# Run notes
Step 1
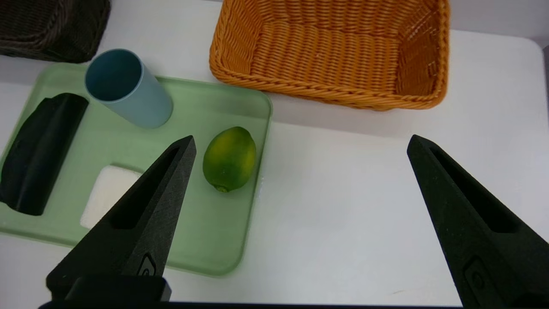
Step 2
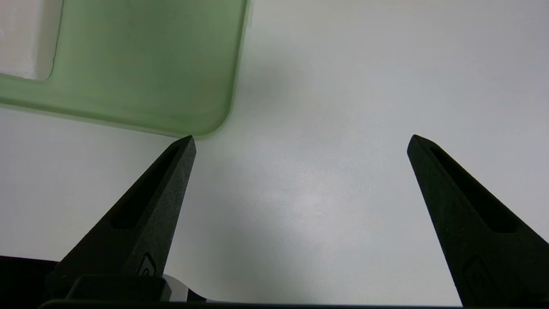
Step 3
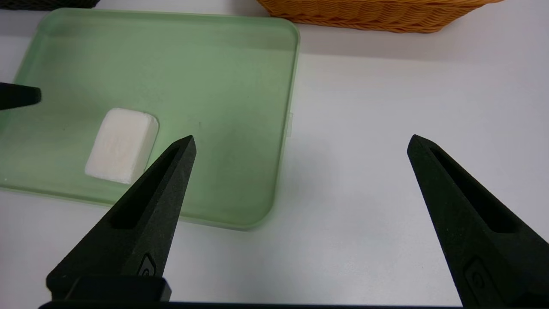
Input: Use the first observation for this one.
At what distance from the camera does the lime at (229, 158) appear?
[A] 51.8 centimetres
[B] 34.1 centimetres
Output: [B] 34.1 centimetres
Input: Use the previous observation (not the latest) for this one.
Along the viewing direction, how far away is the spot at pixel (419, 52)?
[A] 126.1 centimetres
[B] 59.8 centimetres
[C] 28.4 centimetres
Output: [C] 28.4 centimetres
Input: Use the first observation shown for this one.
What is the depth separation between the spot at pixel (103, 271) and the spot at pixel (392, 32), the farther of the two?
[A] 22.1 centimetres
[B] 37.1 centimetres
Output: [B] 37.1 centimetres
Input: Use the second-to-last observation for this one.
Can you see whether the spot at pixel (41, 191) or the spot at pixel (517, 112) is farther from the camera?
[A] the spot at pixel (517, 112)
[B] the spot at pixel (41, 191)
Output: [A] the spot at pixel (517, 112)
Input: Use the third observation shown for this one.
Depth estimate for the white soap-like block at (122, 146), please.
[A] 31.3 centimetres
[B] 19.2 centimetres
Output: [A] 31.3 centimetres
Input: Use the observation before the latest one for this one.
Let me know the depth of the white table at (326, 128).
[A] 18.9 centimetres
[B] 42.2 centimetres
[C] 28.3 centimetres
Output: [C] 28.3 centimetres
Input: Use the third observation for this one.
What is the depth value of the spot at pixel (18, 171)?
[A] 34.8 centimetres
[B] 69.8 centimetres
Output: [A] 34.8 centimetres
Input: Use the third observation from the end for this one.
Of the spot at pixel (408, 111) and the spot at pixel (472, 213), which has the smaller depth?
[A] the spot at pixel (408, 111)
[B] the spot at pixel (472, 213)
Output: [B] the spot at pixel (472, 213)
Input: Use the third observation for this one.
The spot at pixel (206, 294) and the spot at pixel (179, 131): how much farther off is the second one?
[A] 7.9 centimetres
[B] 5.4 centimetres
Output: [B] 5.4 centimetres
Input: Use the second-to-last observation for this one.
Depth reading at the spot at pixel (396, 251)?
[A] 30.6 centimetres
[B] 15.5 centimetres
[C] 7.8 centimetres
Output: [A] 30.6 centimetres
